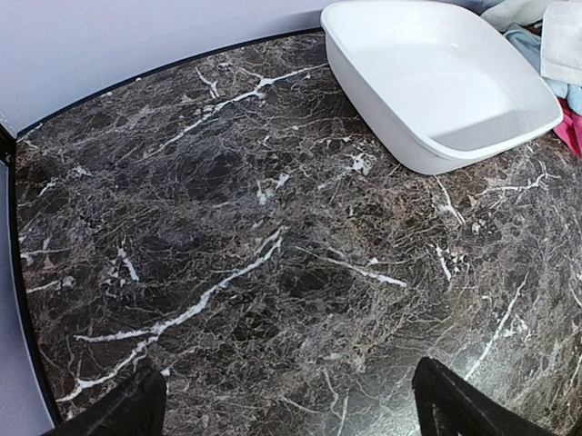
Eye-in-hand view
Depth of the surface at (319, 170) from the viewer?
331 millimetres
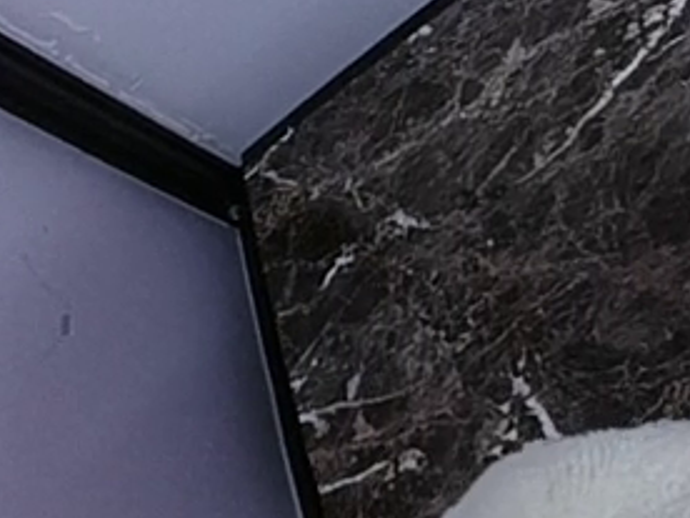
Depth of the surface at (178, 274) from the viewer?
548 millimetres
